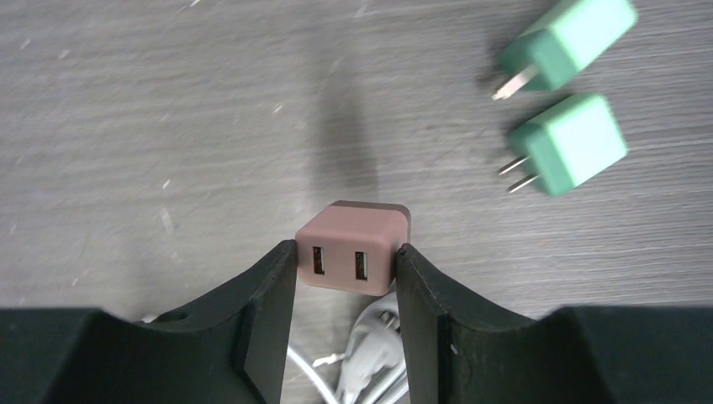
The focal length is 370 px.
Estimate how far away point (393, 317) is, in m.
0.229
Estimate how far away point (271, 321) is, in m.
0.102
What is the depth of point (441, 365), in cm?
7.2
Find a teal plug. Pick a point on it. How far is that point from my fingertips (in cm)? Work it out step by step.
Where the fingertips would meet: at (344, 250), depth: about 14.9 cm
Teal plug: at (567, 143), depth: about 18.8 cm
Forward = object depth - fingertip depth = 18.8 - 14.9 = 3.9 cm
Right of the fingertips: about 11.5 cm
Down from the fingertips: about -5.1 cm
Total distance = sqrt(forward^2 + right^2 + down^2) = sqrt(3.9^2 + 11.5^2 + (-5.1)^2) = 13.2 cm
